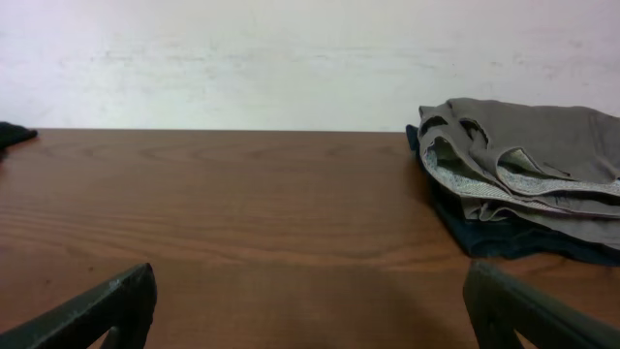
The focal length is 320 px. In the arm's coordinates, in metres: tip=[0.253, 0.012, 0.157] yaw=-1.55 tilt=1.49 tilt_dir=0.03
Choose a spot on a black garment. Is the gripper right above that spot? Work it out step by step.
Black garment: pixel (513, 237)
Going straight down, the gripper lands: below the picture
Error right in the picture ~ 0.203 m
Error up in the picture ~ 0.182 m
Picture right, in the arm's axes = (cos(yaw), sin(yaw)) = (cos(-1.55), sin(-1.55)) = (0.021, -1.000)
Picture up, in the arm's axes = (-sin(yaw), cos(yaw)) = (1.000, 0.021)
Move = error right * picture right + error up * picture up = 0.203 * (0.021, -1.000) + 0.182 * (1.000, 0.021) = (0.186, -0.199) m
Goal = tip + move = (0.253, 0.012) + (0.186, -0.199) = (0.439, -0.187) m
Length of the move = sqrt(0.186**2 + (-0.199)**2) = 0.272 m
Lined up (within 0.02 m)? 0.272 >= 0.02, so no
